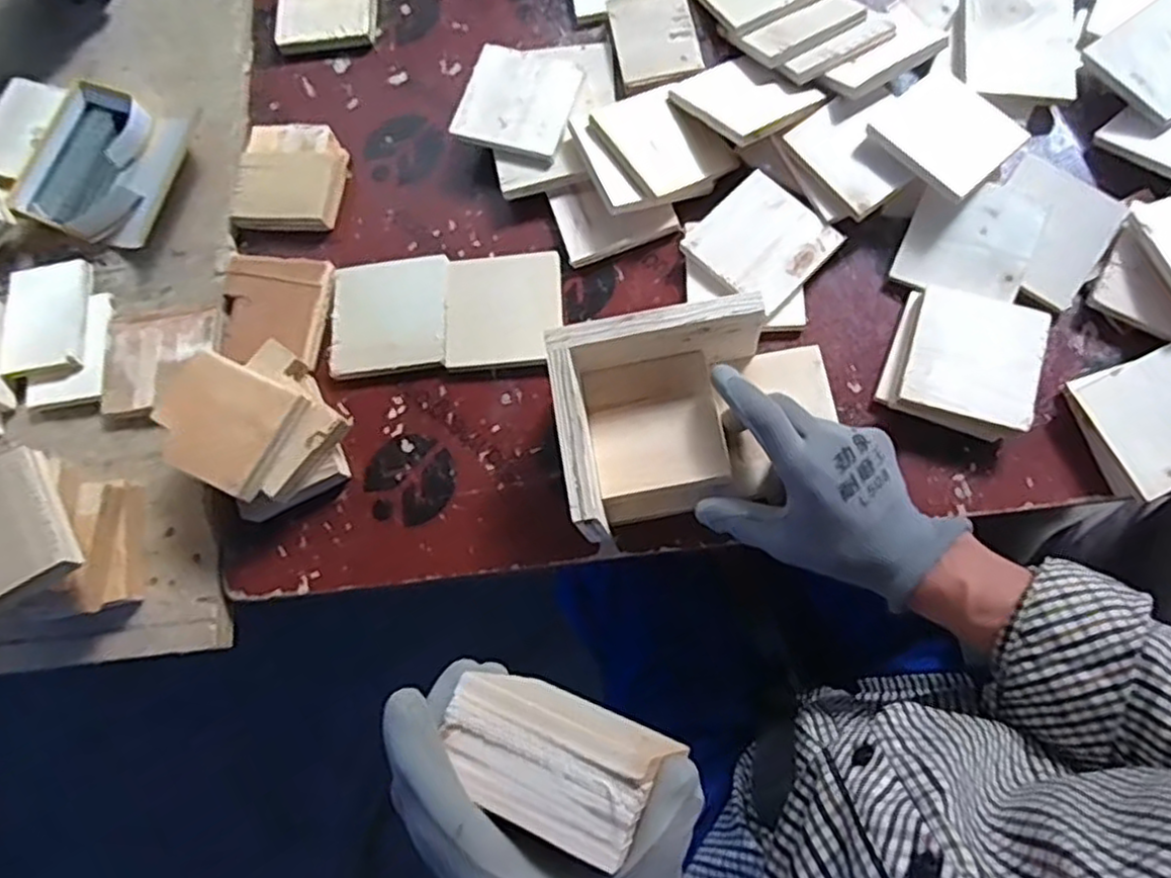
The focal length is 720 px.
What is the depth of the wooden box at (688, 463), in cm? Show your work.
Edges: (607, 318), (607, 552)
Physical size ≈ 15.7 cm
Size in pixels = 552 - 318 = 234 px
Distance from the camera = focal length * physical size / size in pixels = 720 * 15.7 / 234 = 48.3 cm
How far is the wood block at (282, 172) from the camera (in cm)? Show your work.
Edges: (237, 177), (348, 177)
Physical size ≈ 9.3 cm
Size in pixels = 348 - 237 = 111 px
Distance from the camera = focal length * physical size / size in pixels = 720 * 9.3 / 111 = 60.3 cm
